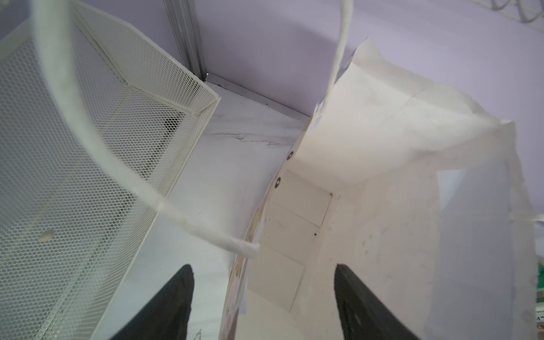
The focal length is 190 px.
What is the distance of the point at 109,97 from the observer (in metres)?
0.229

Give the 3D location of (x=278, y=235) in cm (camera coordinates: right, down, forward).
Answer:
(2.0, 11.4, 34.1)

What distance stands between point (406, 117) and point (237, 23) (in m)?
0.294

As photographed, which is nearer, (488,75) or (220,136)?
(488,75)

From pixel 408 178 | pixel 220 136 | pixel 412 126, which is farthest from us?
pixel 220 136

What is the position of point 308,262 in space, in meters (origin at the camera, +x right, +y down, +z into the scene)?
(0.071, 0.154, 0.330)

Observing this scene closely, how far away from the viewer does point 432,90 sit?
0.135 meters

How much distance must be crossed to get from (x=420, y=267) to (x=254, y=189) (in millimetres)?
258

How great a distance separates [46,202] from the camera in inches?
7.77

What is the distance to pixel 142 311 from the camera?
0.066 m

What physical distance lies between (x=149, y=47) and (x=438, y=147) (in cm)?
26.4

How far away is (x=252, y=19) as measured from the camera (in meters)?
0.302

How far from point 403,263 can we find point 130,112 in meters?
0.328

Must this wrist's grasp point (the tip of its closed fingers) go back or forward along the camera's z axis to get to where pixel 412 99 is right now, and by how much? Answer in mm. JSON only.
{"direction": "forward", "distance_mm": 46}

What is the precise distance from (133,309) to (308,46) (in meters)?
0.461

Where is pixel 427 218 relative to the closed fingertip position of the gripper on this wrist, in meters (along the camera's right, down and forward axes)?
(0.133, -0.011, 0.063)

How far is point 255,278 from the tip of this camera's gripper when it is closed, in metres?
0.253

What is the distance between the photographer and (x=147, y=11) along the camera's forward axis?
0.893 feet

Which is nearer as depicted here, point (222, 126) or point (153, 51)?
point (153, 51)

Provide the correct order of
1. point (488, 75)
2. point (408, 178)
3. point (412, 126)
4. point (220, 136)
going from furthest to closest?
point (220, 136), point (488, 75), point (408, 178), point (412, 126)

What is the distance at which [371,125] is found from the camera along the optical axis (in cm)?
17.9

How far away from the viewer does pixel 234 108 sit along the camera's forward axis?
0.403 meters

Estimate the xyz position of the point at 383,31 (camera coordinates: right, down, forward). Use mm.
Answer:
(152, -166, 249)

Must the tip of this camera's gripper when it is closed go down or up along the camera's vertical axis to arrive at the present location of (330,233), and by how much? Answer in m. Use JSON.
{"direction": "down", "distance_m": 0.047}

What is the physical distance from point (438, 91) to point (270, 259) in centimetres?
30.0

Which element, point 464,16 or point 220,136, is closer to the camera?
point 464,16

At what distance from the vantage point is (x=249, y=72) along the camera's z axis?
0.398 metres
